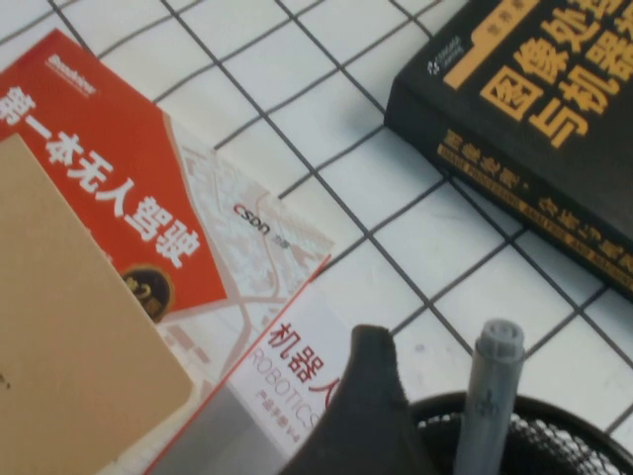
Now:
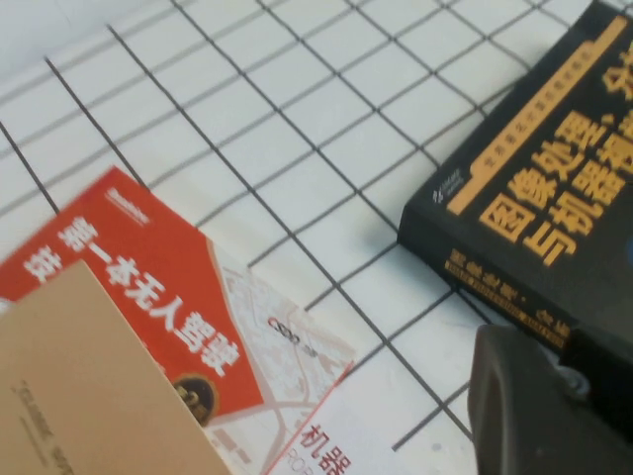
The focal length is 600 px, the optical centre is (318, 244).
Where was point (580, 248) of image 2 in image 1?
[592, 129]
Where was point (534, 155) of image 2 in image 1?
[544, 24]
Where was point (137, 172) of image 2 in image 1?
[84, 39]
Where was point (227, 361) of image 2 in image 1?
[186, 251]
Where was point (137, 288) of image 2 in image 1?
[82, 168]
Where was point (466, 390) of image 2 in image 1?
[454, 287]
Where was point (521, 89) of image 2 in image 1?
out of view
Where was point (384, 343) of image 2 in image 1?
[366, 236]
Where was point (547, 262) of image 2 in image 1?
[555, 144]
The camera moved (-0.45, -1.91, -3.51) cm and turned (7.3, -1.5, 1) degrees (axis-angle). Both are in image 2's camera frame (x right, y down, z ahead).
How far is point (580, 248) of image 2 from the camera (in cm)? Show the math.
Match in image 1: (592, 129)
Lens distortion: small
With the camera's turn undone = (592, 129) rotated by (-7.3, 1.5, -1) degrees = (605, 201)
Disparity in y = 201 - 248 = -47 px
Pixels from centre = 201 - 244 = -43 px
Depth = (focal length · move down - pixels from centre · move ahead) / disparity = (600 · (-1.91) - (-43) · (-3.51)) / (-47) = (-1146 - 150.93) / (-47) = -1296.93 / (-47) = 27.6 cm
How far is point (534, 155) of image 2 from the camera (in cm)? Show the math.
Match in image 1: (544, 24)
Lens distortion: small
With the camera's turn undone = (544, 24) rotated by (-7.3, 1.5, -1) degrees = (550, 102)
Disparity in y = 102 - 155 = -53 px
Pixels from centre = 102 - 244 = -142 px
Depth = (focal length · move down - pixels from centre · move ahead) / disparity = (600 · (-1.91) - (-142) · (-3.51)) / (-53) = (-1146 - 498.42) / (-53) = -1644.42 / (-53) = 31.0 cm
